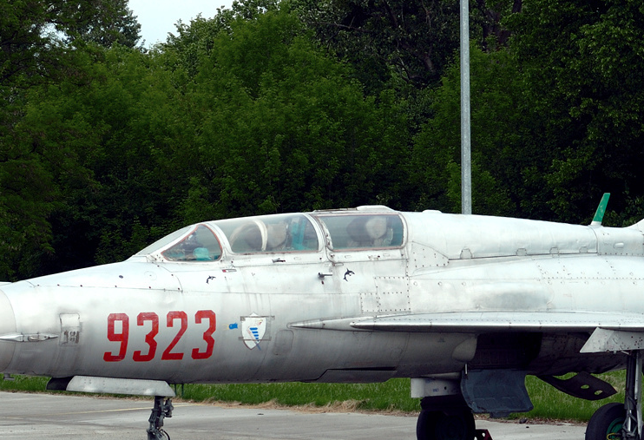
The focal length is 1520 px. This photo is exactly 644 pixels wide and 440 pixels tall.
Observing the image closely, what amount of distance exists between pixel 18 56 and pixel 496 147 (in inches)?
713

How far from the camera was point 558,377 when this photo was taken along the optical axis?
18359 millimetres

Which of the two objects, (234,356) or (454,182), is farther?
(454,182)

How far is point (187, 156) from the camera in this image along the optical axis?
6325cm

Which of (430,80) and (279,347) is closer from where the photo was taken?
(279,347)

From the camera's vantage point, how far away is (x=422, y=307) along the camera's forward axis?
15885 millimetres

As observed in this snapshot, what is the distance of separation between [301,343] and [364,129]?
146 feet

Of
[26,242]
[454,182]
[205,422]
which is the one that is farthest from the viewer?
[26,242]

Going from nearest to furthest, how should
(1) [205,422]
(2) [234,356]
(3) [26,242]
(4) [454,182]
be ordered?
(2) [234,356] < (1) [205,422] < (4) [454,182] < (3) [26,242]

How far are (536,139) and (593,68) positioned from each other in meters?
7.67

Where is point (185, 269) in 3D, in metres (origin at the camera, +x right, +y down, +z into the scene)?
(-1.33, 0.49, 14.97)

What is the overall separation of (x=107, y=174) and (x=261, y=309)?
170 ft

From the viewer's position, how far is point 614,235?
57.5 feet

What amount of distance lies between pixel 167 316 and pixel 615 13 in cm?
3093

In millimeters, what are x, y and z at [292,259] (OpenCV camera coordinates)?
(-303, 398, 15524)

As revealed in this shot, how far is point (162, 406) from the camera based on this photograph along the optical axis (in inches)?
593

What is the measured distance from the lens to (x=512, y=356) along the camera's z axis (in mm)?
16587

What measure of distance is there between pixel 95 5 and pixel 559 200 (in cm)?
2376

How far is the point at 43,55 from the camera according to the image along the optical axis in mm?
58362

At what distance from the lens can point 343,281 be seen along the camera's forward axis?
15.6 m

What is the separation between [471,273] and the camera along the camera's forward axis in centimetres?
1636

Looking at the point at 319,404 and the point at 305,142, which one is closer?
the point at 319,404

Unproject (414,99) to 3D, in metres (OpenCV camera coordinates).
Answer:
(3.86, -5.02, 63.66)
